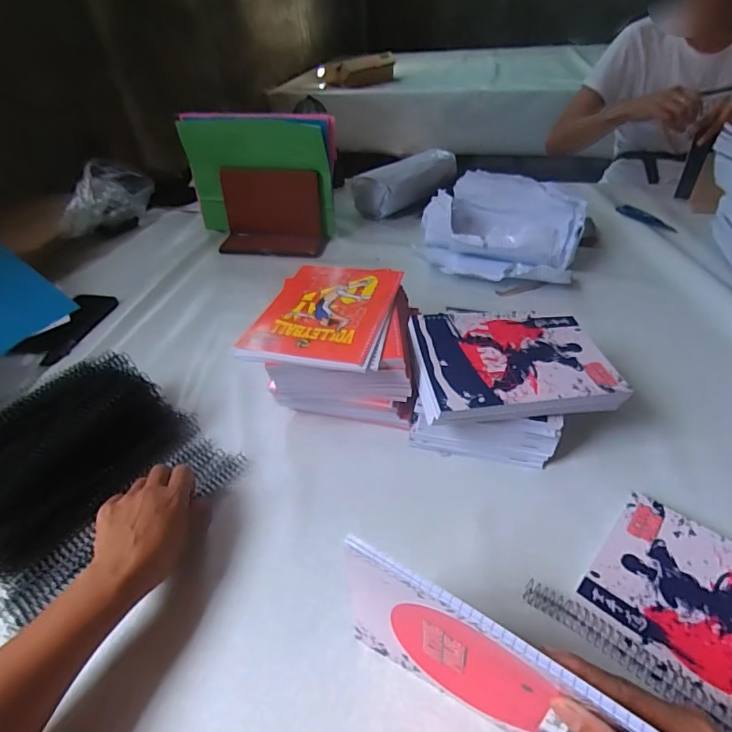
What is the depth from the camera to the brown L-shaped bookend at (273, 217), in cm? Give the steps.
Opposite edges: (225, 211), (322, 211)
True size parallel to the image plane ≈ 18.4 cm
Apparent size = 322 − 225 = 97 px
Focal length ≈ 480 px
Depth = focal length × true size ÷ apparent size = 480 × 18.4 ÷ 97 = 91.1 cm
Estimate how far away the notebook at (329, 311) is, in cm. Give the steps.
Opposite edges: (236, 348), (402, 273)
True size parallel to the image plane ≈ 21.6 cm
Apparent size = √((402 − 236)² + (348 − 273)²) = 182 px
Depth = focal length × true size ÷ apparent size = 480 × 21.6 ÷ 182 = 57.0 cm
